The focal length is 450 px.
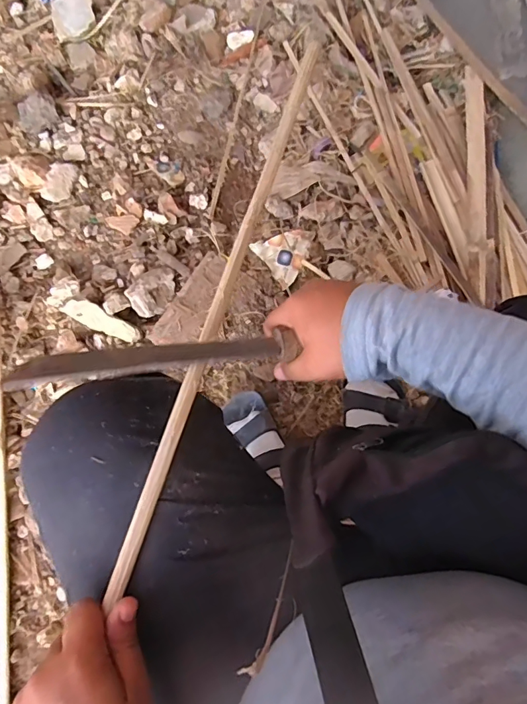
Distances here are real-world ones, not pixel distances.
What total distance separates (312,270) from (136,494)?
1.845 ft

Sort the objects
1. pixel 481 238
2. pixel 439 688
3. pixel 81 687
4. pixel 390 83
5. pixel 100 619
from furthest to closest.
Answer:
pixel 390 83 → pixel 481 238 → pixel 100 619 → pixel 81 687 → pixel 439 688

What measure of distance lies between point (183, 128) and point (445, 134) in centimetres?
52.5

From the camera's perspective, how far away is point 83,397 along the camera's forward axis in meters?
0.38

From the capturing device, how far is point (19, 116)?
889 mm

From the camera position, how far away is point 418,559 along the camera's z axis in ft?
1.19

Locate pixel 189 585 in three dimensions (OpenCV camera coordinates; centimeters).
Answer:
(-5.9, 18.4, 35.3)

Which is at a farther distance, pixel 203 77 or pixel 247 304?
pixel 203 77

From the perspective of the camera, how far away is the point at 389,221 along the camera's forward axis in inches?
31.86

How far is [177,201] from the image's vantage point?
2.927ft

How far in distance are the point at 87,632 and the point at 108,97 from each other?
982mm

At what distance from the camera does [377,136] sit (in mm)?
846

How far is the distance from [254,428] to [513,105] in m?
0.69

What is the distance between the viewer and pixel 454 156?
2.646 ft

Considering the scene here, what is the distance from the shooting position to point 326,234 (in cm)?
83.6

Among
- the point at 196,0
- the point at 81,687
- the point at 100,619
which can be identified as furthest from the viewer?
the point at 196,0

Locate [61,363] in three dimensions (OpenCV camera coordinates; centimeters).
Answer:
(-15.5, 0.9, 34.3)

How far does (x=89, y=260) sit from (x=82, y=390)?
0.55 metres

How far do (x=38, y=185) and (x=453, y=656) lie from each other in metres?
0.95

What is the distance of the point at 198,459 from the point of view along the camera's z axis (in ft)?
1.27

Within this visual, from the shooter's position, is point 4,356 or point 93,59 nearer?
point 4,356

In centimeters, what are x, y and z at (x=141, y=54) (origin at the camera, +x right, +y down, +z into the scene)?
(-26.5, -64.3, 96.9)
